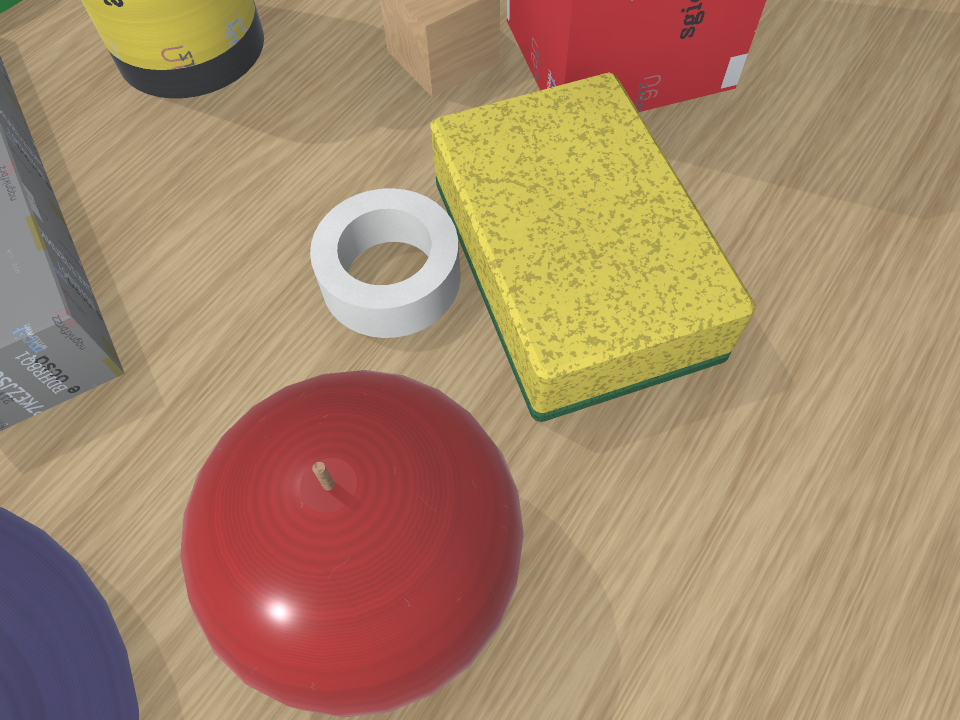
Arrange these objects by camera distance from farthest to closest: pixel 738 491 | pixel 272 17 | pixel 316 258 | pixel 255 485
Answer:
pixel 272 17 > pixel 316 258 > pixel 738 491 > pixel 255 485

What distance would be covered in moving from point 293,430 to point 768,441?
0.154 m

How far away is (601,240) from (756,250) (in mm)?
73

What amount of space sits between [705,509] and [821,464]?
0.041 m

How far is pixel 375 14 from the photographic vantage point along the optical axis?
34.6cm

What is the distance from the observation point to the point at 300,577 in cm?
15.5

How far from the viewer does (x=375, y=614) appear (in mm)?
156

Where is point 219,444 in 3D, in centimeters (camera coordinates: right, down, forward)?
(-6.1, 2.0, 18.1)

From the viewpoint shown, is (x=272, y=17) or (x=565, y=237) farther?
(x=272, y=17)

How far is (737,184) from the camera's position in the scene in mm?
296

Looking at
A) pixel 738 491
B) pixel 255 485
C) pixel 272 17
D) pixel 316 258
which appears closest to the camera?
pixel 255 485

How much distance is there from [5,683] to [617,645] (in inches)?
6.66

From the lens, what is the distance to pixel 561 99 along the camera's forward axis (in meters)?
0.272

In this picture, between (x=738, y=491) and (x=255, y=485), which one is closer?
(x=255, y=485)

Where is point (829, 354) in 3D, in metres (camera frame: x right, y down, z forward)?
(0.118, -0.002, 0.260)

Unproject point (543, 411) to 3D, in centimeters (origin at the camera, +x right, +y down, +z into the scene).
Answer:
(2.0, 1.6, 24.2)

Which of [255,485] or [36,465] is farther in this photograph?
[36,465]

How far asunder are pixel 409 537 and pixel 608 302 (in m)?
0.105

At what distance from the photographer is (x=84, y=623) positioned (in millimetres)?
208

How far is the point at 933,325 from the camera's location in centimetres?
26.5

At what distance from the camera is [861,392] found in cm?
25.3

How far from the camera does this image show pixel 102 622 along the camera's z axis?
0.677 ft
